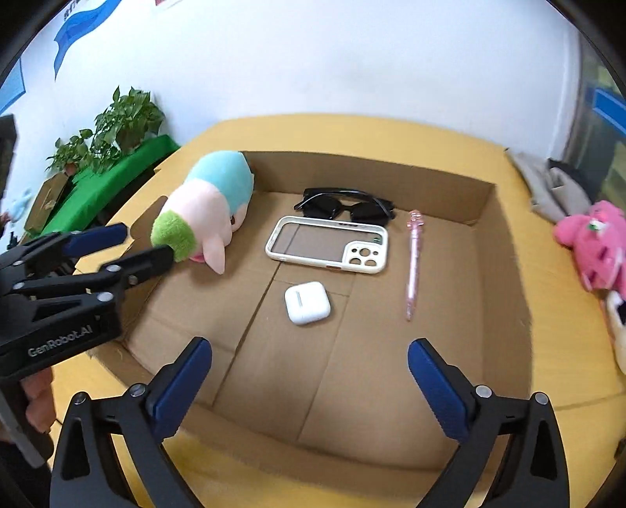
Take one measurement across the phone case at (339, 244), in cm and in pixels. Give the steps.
Real span ~ 15.7 cm
Edges: (270, 236), (386, 251)
Span in the image = sqrt((386 - 270)**2 + (251 - 236)**2) = 117 px
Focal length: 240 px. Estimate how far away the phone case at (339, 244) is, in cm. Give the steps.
Distance = focal length * real span / span in the image = 240 * 15.7 / 117 = 32.2 cm
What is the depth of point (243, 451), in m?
0.126
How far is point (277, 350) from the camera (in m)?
0.238
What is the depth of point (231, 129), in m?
0.715
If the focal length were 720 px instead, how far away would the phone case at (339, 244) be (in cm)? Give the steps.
Distance = focal length * real span / span in the image = 720 * 15.7 / 117 = 96.6 cm
